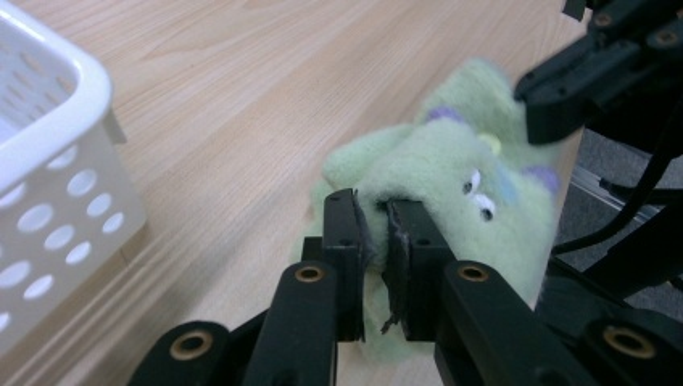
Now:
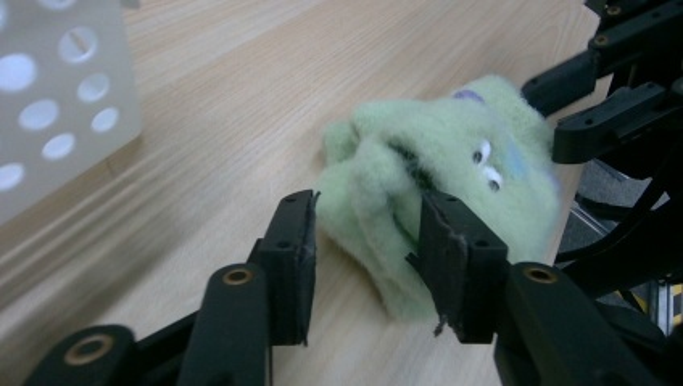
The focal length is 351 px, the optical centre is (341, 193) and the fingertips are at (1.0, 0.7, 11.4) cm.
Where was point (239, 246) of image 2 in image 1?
[237, 311]
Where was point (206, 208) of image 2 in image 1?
[207, 279]
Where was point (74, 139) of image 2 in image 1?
[90, 244]
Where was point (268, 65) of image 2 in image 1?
[252, 136]
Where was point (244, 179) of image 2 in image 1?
[237, 248]
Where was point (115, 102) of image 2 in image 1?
[119, 208]
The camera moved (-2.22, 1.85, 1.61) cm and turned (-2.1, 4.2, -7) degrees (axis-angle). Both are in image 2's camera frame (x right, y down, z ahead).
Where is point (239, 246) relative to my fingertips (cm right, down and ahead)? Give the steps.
Same point in image 1: (237, 311)
Lens distortion: small
Corrected for the turn = (237, 311) rotated by (2.1, -4.2, 7) degrees = (197, 284)
Disparity in x = 197 − 239 = -42 px
Pixels from centre = 197 − 341 = -144 px
Depth = (focal length × move right − pixels from centre × move ahead) / disparity = (351 × (-2.22) − (-144) × 1.61) / (-42) = (-779.22 − (-231.84)) / (-42) = -547.38 / (-42) = 13.0 cm
Right of the camera = (x − centre x) × depth / focal length = (239 − 341) × 13.0 / 351 = -3.8 cm
Down from the camera = (y − centre y) × depth / focal length = (246 − 193) × 13.0 / 351 = 2.0 cm
From the fingertips = (right, down, depth) − fingertips = (-3.8, 2.0, 13.0) − (1.0, 0.7, 11.4) = (-4.8, 1.3, 1.6) cm
Between the fingers? maybe
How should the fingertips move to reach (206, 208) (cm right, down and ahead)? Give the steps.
Same point in image 1: (207, 279)
Lens distortion: small
Corrected for the turn = (207, 279) rotated by (2.1, -4.2, 7) degrees = (169, 249)
Disparity in y = 249 − 208 = 41 px
Pixels from centre = 249 − 193 = 56 px
Depth = (focal length × move down − pixels from centre × move ahead) / disparity = (351 × 1.85 − 56 × 1.61) / 41 = (649.35 − 90.16) / 41 = 559.19 / 41 = 13.6 cm
Right of the camera = (x − centre x) × depth / focal length = (206 − 341) × 13.6 / 351 = -5.2 cm
Down from the camera = (y − centre y) × depth / focal length = (208 − 193) × 13.6 / 351 = 0.6 cm
From the fingertips = (right, down, depth) − fingertips = (-5.2, 0.6, 13.6) − (1.0, 0.7, 11.4) = (-6.2, -0.1, 2.2) cm
Between the fingers? no
